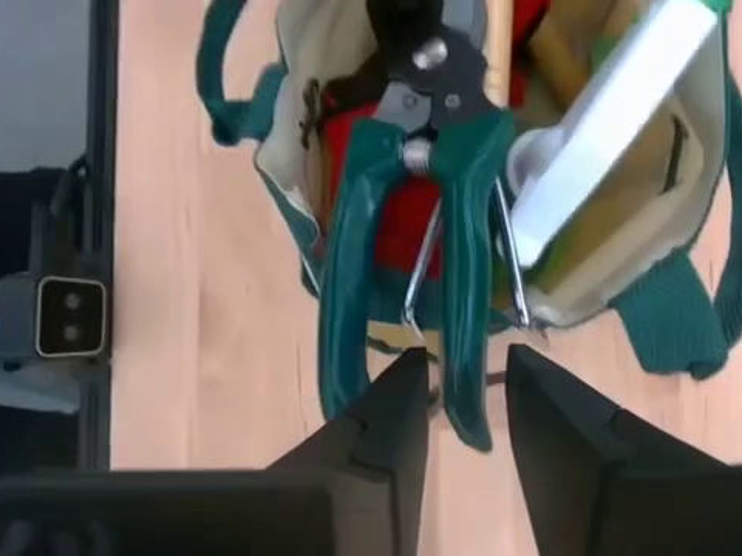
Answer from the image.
nearest to gripper (the green-handled pruning shears near 466,232 | the wooden handle near 500,39): The green-handled pruning shears.
the green spray bottle near 597,130 vertical offset from gripper line, end-effector frame: 4.6 cm up.
the green spray bottle near 597,130 offset from gripper (L/R): 3.6 cm to the right.
forward gripper travel left to the green spray bottle near 597,130: 4.4 cm.
